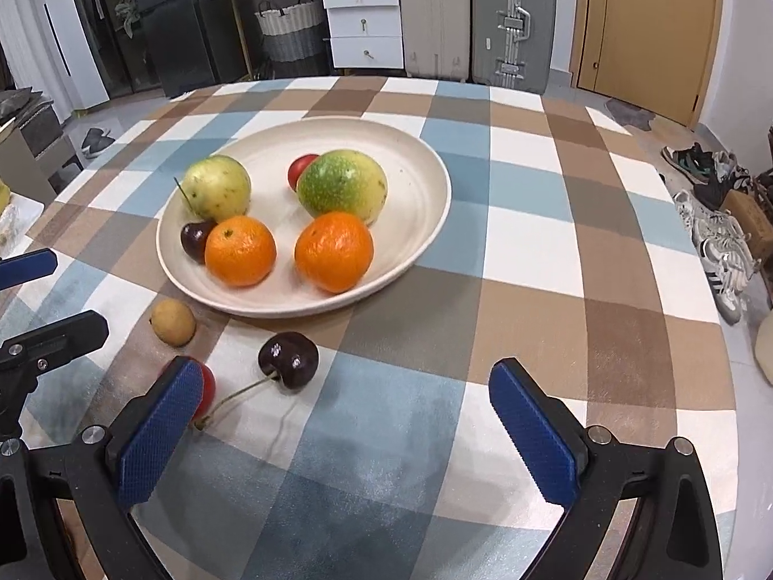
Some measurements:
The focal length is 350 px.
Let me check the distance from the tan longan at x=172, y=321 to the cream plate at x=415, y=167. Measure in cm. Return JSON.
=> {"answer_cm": 22.5}
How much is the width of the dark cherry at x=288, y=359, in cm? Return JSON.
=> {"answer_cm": 3.2}
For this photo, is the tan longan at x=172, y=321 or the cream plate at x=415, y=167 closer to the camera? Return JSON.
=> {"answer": "tan longan"}
